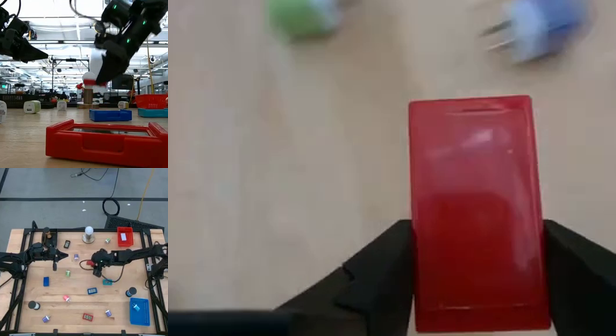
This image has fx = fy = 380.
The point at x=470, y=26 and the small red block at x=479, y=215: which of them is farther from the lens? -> point at x=470, y=26
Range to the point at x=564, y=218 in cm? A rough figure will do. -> 18
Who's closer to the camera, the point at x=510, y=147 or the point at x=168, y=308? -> point at x=510, y=147
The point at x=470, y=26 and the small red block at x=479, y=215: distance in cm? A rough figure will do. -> 16
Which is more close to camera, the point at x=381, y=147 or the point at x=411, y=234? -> point at x=411, y=234
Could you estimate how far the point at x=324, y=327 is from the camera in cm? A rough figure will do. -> 4
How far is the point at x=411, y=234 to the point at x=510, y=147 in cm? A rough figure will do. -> 4
